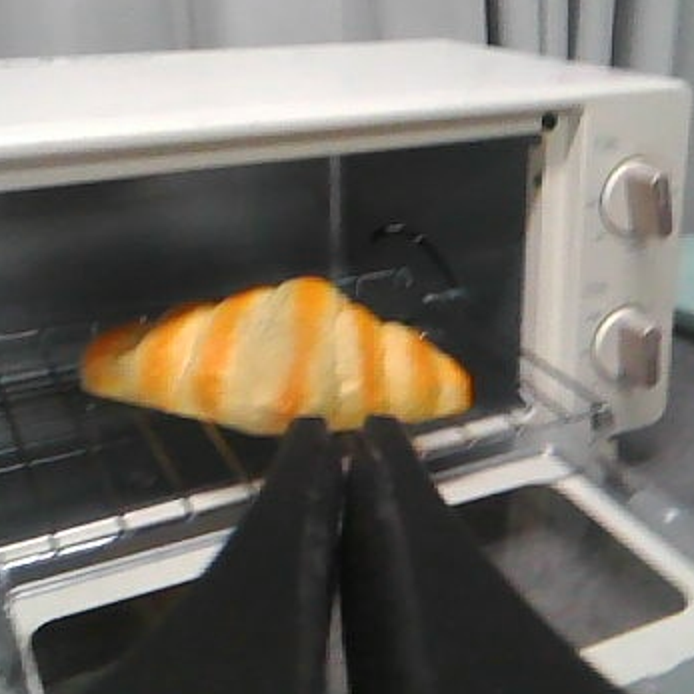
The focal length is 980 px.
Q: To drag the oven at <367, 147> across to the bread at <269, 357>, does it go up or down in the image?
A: down
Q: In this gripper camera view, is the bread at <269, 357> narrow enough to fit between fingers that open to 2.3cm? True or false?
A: false
